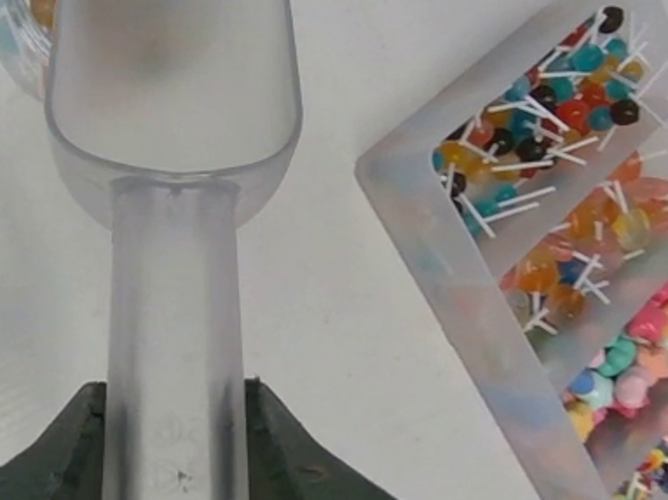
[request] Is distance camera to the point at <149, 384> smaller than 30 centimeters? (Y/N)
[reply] Y
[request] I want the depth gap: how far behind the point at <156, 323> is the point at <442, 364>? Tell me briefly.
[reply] By about 30.0 centimeters.
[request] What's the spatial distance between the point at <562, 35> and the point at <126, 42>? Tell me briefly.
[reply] Best guess: 28.4 centimeters.
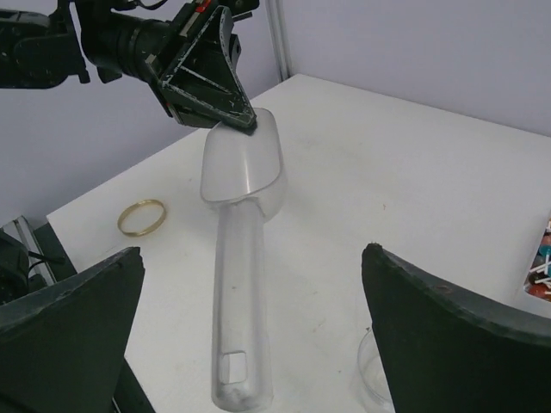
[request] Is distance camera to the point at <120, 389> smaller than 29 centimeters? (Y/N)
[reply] N
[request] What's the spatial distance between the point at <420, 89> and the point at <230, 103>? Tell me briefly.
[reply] Best guess: 56.6 centimeters.
